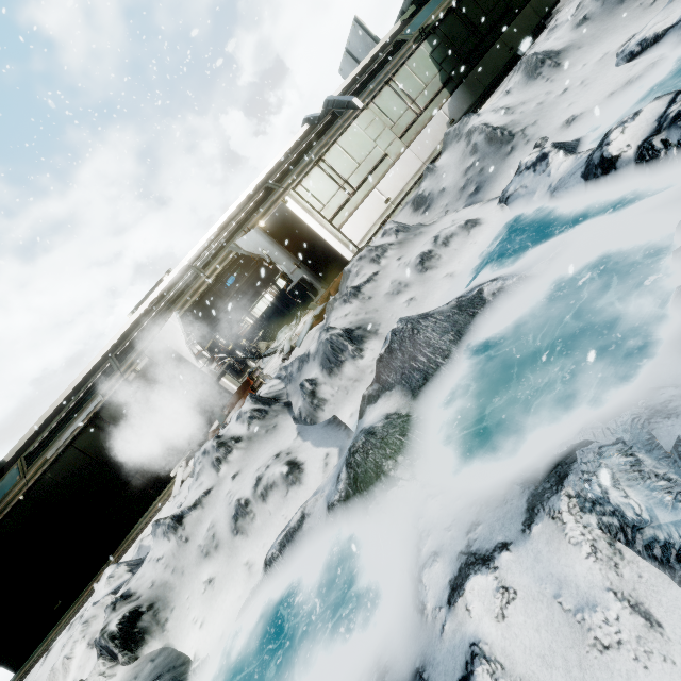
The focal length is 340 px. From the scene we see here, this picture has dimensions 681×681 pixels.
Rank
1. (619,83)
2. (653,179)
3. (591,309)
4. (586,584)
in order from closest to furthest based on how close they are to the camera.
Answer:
(586,584) < (591,309) < (653,179) < (619,83)

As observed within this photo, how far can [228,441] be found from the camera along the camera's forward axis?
5.93 metres

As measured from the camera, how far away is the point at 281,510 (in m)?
4.34

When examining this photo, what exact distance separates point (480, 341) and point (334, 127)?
10214 mm

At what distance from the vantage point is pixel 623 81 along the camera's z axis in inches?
198

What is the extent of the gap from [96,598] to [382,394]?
6.10m

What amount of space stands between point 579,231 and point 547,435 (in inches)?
92.5

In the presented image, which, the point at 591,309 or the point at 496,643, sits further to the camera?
the point at 591,309

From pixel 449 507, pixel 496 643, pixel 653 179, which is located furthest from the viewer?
pixel 653 179

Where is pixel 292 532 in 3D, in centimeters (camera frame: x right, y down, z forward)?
(-55, 219, 388)

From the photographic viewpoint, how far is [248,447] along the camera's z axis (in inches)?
229

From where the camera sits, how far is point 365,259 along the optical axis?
23.7 feet

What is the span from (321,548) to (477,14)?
1611 cm

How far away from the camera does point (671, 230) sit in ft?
8.62

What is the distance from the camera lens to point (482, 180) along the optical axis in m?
6.86

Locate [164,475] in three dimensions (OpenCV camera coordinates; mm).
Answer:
(-4828, 3691, 9336)

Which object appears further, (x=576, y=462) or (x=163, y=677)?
(x=163, y=677)

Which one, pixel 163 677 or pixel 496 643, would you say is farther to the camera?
pixel 163 677

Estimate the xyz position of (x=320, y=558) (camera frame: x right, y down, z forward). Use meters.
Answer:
(-0.20, 2.22, 3.47)

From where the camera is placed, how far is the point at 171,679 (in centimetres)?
364

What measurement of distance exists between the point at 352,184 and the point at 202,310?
929 cm

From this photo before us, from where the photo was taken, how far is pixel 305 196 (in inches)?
401

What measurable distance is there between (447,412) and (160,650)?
4.57 metres
